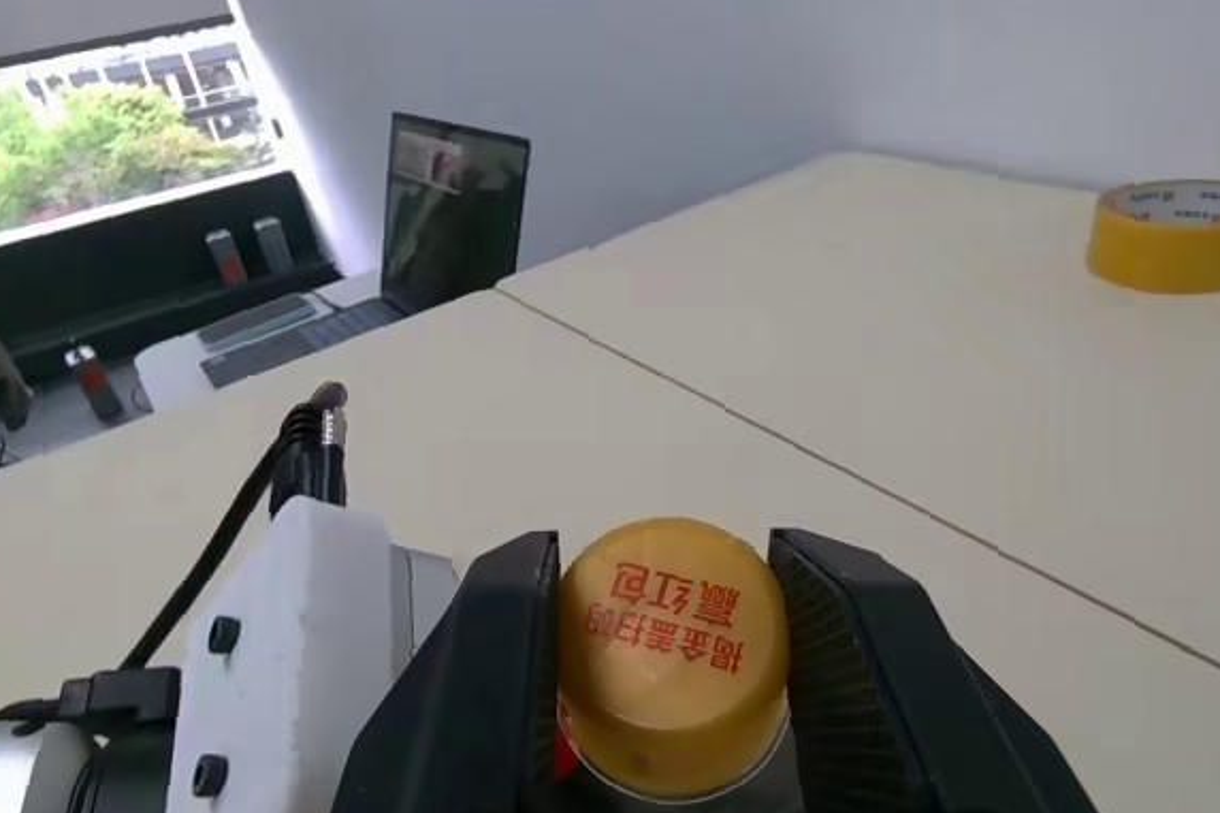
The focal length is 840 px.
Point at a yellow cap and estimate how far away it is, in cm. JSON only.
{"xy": [670, 607], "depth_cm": 8.7}
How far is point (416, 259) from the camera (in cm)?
99.4
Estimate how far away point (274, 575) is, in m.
0.121
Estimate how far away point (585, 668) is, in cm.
8.5
